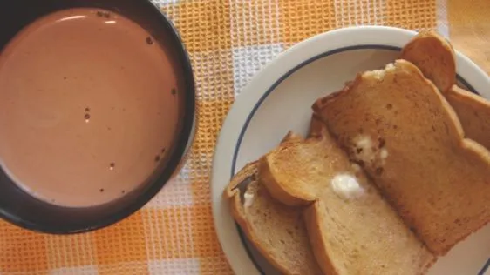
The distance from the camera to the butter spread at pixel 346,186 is 60.5 cm.
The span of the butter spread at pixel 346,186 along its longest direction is 1.8 cm.
